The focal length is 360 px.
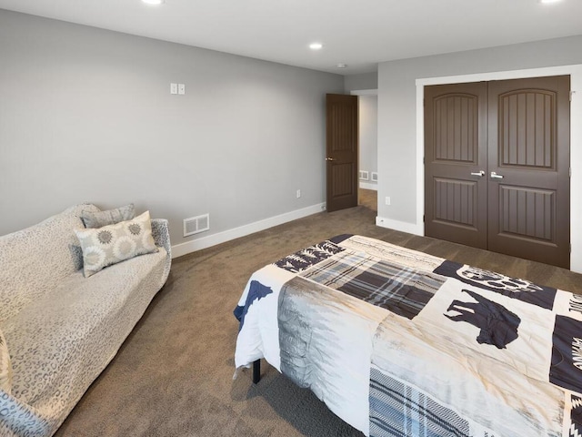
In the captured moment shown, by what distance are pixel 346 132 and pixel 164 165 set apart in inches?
138

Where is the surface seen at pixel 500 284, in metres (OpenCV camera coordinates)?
(1.14, 0.36, 1.97)

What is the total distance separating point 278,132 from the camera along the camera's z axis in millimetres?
5465

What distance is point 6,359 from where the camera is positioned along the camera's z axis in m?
1.64

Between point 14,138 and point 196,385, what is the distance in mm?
2531

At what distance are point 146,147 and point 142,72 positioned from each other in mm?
762

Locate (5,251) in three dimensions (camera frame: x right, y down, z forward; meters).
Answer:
(-1.89, 0.22, 2.40)

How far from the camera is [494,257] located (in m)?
4.24

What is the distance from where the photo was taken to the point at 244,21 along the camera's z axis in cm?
317

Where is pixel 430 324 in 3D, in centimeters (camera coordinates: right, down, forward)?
(63, 48, 164)

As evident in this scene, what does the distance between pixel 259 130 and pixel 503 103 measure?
9.96 ft

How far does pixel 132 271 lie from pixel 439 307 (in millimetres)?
2201

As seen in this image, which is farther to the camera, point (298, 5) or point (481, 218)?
point (481, 218)

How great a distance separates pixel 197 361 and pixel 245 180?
3.03 meters

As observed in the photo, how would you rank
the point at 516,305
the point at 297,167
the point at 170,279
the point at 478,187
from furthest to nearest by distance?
1. the point at 297,167
2. the point at 478,187
3. the point at 170,279
4. the point at 516,305

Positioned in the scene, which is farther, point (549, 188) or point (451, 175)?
point (451, 175)

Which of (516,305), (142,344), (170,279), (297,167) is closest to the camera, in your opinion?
(516,305)

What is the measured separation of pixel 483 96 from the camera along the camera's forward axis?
13.9ft

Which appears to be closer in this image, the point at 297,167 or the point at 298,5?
the point at 298,5

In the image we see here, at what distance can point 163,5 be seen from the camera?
9.11 feet

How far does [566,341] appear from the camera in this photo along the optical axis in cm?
147

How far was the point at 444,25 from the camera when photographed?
3287 millimetres

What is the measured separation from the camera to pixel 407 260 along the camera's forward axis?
2.34 metres
